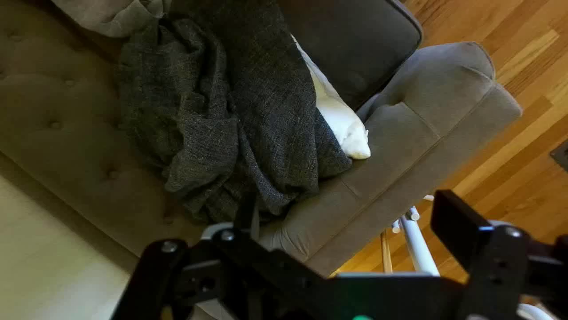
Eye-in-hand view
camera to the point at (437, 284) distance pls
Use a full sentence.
The point at (437, 284) sits 9.3 centimetres from the camera.
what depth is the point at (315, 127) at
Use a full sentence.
Looking through the camera, the point at (315, 127) is about 55.7 centimetres away.
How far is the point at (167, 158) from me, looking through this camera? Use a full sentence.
In this image, the depth of the point at (167, 158) is roughly 69.1 centimetres.
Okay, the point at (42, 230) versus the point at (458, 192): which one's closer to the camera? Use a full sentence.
Looking at the point at (42, 230) and the point at (458, 192), the camera sits closer to the point at (42, 230).
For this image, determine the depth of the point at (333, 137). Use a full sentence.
From where the picture was taken, the point at (333, 137) is about 55.6 centimetres away.
